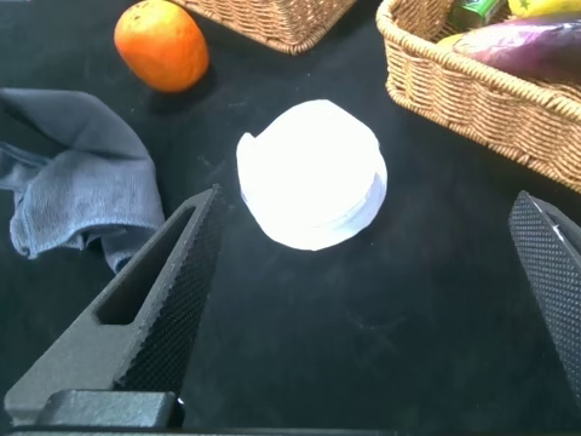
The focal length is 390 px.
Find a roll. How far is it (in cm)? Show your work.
Location: (312, 173)
Opposite edges: (251, 212), (377, 140)
Apparent span = √((377 − 251)² + (212 − 140)²) = 145 px
True span ≈ 9.9 cm
Depth = focal length × true span ÷ apparent span = 390 × 9.9 ÷ 145 = 26.6 cm
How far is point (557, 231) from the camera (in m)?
0.097
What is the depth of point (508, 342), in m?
0.227
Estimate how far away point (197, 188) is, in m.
0.325
